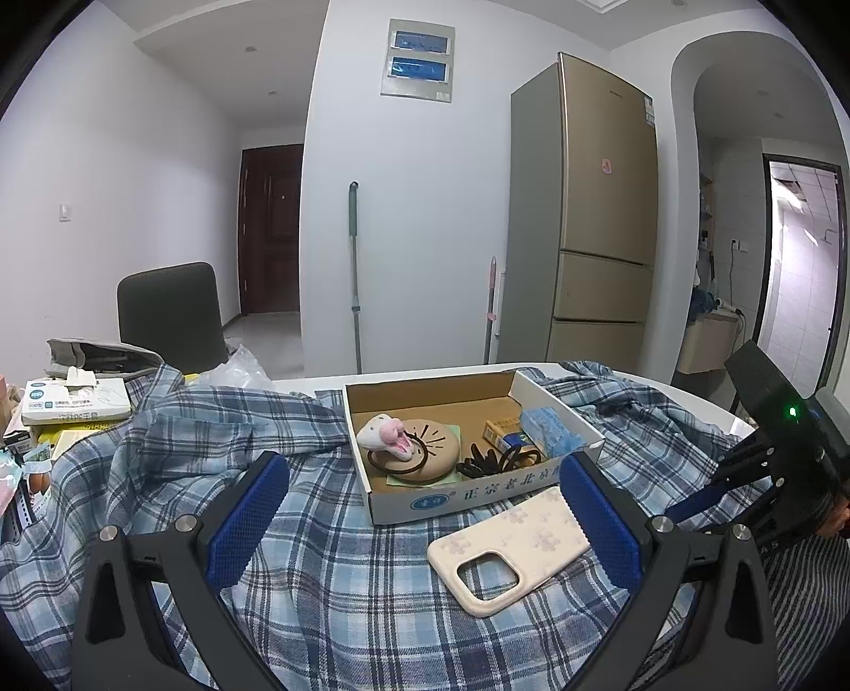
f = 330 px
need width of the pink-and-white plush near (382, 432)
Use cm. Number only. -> 3.0
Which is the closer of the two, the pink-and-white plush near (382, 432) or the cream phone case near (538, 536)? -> cream phone case
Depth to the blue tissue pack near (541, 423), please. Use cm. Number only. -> 31.0
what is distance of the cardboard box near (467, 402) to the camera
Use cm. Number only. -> 43.5
